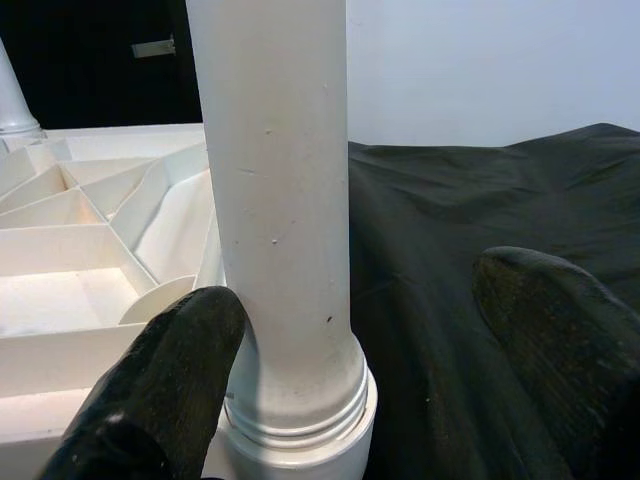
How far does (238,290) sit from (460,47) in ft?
1.754

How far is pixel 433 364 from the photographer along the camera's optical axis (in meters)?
0.198

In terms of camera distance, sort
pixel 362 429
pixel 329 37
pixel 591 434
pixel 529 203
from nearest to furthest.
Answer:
pixel 591 434, pixel 329 37, pixel 362 429, pixel 529 203

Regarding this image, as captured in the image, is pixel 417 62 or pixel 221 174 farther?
pixel 417 62

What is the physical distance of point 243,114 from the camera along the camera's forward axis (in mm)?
86

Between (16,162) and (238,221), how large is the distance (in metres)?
0.454

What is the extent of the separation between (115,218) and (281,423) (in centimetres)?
26.4

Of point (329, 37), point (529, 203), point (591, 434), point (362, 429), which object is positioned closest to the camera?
point (591, 434)

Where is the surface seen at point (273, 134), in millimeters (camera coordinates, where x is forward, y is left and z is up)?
(87, 11, 22)

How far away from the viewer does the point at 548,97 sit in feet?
1.717

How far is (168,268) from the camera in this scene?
27.6cm

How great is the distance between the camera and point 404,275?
28.4 cm

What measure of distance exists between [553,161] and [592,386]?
51.0 centimetres

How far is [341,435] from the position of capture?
4.63 inches

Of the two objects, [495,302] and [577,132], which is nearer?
[495,302]

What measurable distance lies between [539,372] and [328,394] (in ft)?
0.200

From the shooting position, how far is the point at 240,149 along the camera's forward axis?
0.089 metres

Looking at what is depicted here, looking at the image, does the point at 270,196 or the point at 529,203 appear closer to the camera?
the point at 270,196

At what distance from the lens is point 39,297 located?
0.248 metres

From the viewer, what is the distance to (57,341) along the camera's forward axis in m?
0.165

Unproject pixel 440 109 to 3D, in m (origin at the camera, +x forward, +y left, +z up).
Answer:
(0.558, -0.162, 0.173)

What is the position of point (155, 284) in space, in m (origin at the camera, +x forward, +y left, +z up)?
(0.237, 0.099, -0.030)

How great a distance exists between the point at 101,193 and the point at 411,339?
299 mm
